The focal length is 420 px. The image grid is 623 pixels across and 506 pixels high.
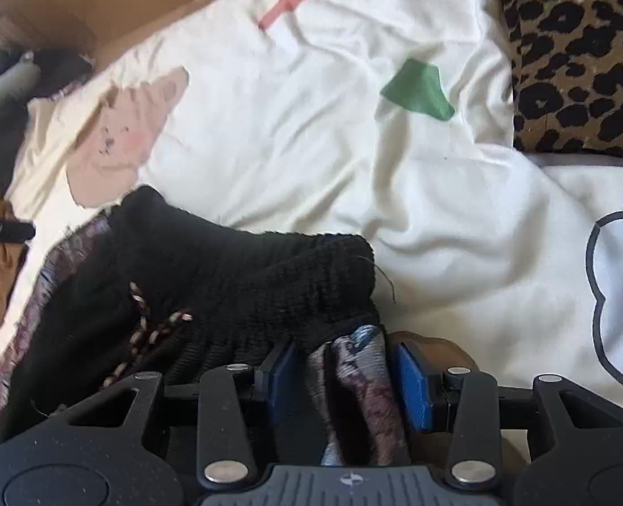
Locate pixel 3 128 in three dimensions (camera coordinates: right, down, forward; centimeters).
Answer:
(-57.4, -22.3, 60.0)

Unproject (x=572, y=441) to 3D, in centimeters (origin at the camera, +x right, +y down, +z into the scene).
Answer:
(4.3, 3.2, 5.6)

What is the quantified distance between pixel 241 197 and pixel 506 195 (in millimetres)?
183

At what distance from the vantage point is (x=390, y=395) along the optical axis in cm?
12.2

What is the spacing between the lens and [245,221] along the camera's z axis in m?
0.29

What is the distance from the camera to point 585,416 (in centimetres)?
6.8

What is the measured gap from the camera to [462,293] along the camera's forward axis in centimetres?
20.2

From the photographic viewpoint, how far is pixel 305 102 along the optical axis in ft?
1.02

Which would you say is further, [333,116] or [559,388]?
[333,116]

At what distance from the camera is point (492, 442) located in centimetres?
6.2

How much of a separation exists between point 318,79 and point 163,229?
6.48 inches

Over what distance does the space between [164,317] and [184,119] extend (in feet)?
0.72

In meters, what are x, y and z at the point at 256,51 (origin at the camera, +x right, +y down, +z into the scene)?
(-0.058, -0.197, 0.381)

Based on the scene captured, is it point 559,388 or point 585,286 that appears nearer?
point 559,388

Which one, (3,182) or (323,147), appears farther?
(3,182)

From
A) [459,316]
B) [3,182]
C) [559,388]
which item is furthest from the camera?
[3,182]

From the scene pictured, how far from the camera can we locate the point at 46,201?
514 mm

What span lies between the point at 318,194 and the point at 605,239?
17.2 centimetres

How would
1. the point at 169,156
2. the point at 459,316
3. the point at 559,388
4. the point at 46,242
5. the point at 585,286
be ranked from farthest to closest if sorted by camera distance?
1. the point at 46,242
2. the point at 169,156
3. the point at 459,316
4. the point at 585,286
5. the point at 559,388

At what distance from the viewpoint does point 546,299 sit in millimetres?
179

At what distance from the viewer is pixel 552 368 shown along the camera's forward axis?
0.549 ft

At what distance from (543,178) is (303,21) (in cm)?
28.4

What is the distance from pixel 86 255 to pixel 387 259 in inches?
10.87
